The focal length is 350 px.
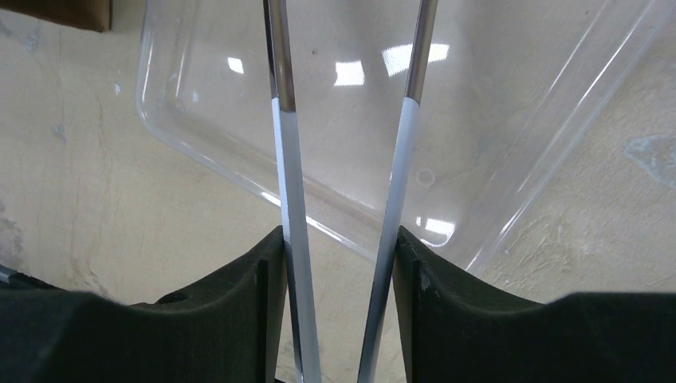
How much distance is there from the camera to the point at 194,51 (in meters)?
0.224

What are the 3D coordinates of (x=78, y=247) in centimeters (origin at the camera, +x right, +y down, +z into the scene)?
(-26.1, 5.1, 33.3)

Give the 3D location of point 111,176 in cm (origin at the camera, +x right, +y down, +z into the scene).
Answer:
(-19.6, -1.6, 28.7)

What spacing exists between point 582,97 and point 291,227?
0.152 metres

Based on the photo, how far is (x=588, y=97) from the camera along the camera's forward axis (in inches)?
6.45

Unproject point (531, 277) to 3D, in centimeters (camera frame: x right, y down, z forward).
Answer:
(11.0, 4.8, 20.1)

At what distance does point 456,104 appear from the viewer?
0.184 meters

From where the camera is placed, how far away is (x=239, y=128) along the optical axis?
23.2 cm

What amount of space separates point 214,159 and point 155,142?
5.4 cm

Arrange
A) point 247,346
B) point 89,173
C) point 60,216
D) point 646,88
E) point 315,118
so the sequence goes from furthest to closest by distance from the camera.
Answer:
1. point 60,216
2. point 89,173
3. point 315,118
4. point 646,88
5. point 247,346

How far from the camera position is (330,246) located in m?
0.239

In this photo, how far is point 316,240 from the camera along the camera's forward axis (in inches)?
9.49

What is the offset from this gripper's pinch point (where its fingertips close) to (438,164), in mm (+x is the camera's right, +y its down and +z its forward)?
(55, -34, 47)

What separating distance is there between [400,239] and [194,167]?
0.616ft

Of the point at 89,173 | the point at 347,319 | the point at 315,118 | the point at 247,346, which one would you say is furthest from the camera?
the point at 89,173

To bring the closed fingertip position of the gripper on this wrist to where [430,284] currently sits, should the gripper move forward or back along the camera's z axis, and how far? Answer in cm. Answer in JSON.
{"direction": "back", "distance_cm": 6.5}

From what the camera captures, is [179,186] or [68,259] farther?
[68,259]

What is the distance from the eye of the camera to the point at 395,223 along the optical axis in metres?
0.131

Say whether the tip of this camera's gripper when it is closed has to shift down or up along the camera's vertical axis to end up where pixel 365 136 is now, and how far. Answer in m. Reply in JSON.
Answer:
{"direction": "up", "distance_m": 0.051}

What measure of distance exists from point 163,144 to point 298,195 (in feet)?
0.597

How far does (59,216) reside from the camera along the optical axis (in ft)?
1.074

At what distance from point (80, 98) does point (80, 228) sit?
128mm

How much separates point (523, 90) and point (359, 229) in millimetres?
123

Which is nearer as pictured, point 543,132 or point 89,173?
point 543,132

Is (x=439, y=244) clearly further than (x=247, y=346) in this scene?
Yes

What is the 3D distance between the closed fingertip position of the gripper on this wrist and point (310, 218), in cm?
9.0

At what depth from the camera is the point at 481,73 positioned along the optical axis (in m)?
0.175
